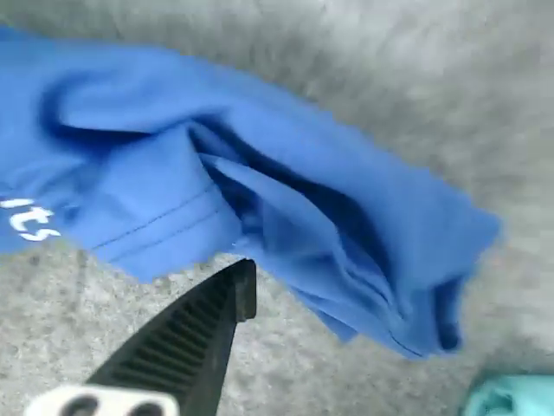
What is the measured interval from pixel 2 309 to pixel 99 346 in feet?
0.162

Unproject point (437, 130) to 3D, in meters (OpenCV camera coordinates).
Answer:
(0.069, -0.035, 0.178)

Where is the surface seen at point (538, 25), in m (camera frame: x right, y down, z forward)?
(0.110, -0.079, 0.169)

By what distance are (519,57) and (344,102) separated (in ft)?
0.260

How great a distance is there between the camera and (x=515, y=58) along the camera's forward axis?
0.172m

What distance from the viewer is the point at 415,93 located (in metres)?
0.173

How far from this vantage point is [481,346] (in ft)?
0.693

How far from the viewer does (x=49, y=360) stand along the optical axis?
200 millimetres

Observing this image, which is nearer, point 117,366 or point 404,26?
point 117,366

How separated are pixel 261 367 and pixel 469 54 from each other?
181 mm

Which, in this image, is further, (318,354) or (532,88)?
(318,354)

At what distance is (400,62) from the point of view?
0.170 metres

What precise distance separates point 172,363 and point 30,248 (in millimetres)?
136

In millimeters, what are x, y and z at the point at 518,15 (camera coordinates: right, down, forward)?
(100, -83, 167)

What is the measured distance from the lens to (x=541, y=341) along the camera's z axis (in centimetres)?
21.2

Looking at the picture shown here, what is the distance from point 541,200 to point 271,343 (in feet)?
0.497

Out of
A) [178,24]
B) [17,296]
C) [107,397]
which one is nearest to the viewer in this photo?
[107,397]

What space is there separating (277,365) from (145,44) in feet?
0.548

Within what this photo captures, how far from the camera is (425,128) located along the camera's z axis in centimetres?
17.8

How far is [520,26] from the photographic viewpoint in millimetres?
168

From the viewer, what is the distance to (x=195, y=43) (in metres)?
0.163

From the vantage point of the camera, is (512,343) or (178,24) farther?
(512,343)

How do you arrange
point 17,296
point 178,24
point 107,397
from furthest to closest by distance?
point 17,296
point 178,24
point 107,397
